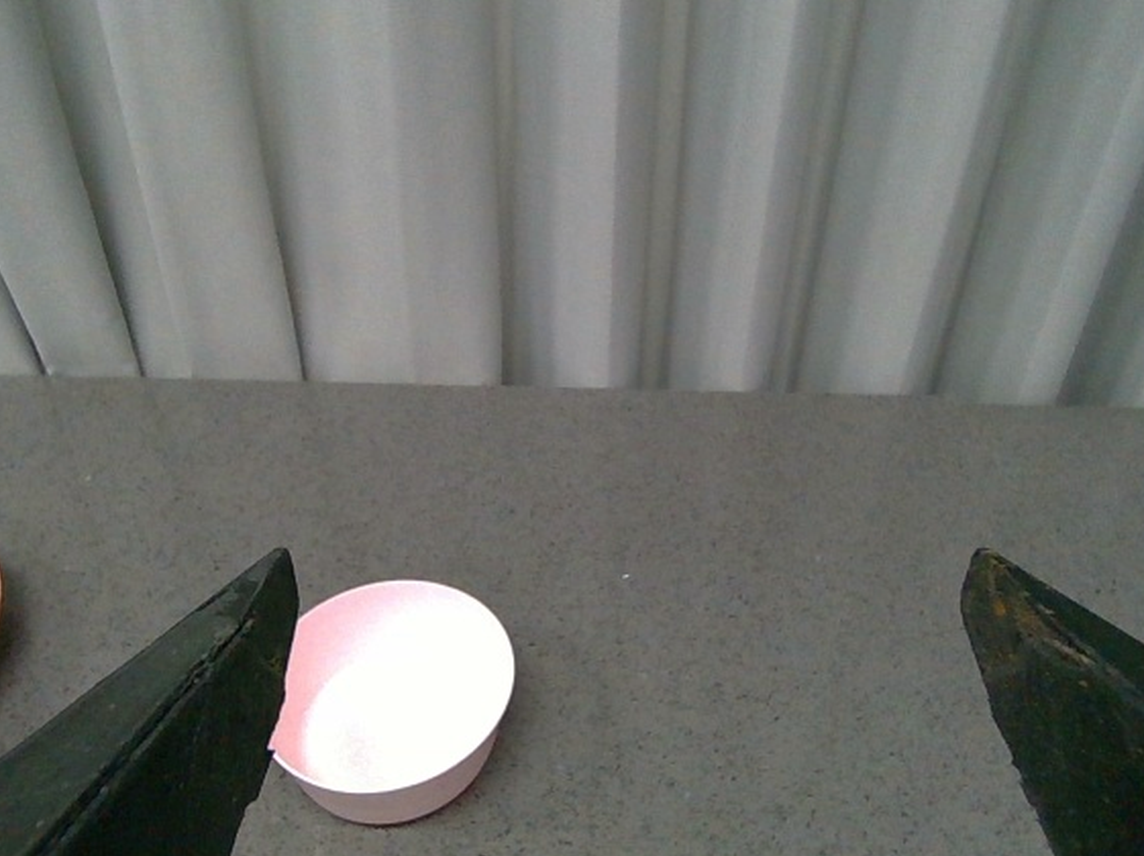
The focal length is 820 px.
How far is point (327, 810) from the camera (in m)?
0.38
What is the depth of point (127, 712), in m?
0.07
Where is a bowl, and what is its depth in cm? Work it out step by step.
Location: (398, 681)
Edges: (367, 822), (421, 581)
Span in pixels = sqrt((421 - 367)^2 + (822 - 581)^2) = 247 px
Real span: about 12.2 cm
Distance = focal length * real span / span in pixels = 820 * 12.2 / 247 = 40.5 cm
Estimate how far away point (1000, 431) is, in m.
0.66
